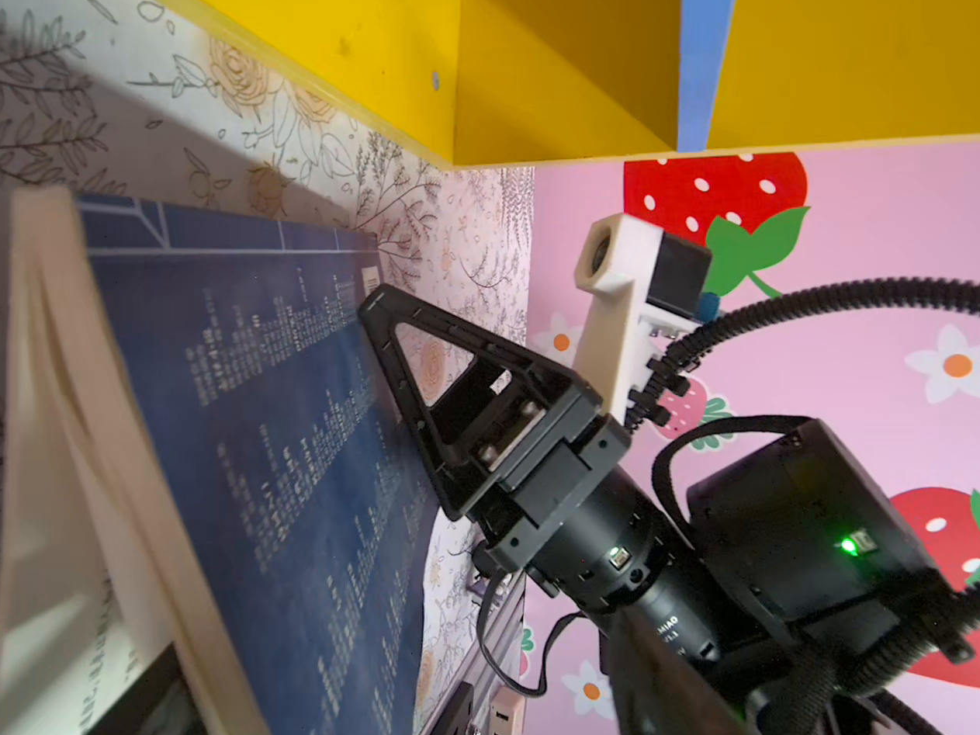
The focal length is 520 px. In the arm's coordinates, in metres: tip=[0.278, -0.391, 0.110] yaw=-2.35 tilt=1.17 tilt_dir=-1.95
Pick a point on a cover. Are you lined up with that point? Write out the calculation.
Cover: at (262, 452)
Going straight down, the gripper lands at: (69, 533)
Offset right in the picture ≈ 0.002 m
Offset up in the picture ≈ 0.026 m
Picture right, in the arm's axes = (cos(yaw), sin(yaw)) = (cos(-2.35), sin(-2.35)) = (-0.703, -0.711)
Picture up, in the arm's axes = (-sin(yaw), cos(yaw)) = (0.711, -0.703)
Move = offset right · picture right + offset up · picture up = 0.002 · (-0.703, -0.711) + 0.026 · (0.711, -0.703) = (0.017, -0.020) m
Goal = tip + move = (0.278, -0.391) + (0.017, -0.020) = (0.295, -0.411) m
Length of the move = √(0.017² + (-0.020)²) = 0.026 m
Lined up (within 0.02 m)? 0.026 ≥ 0.02, so no
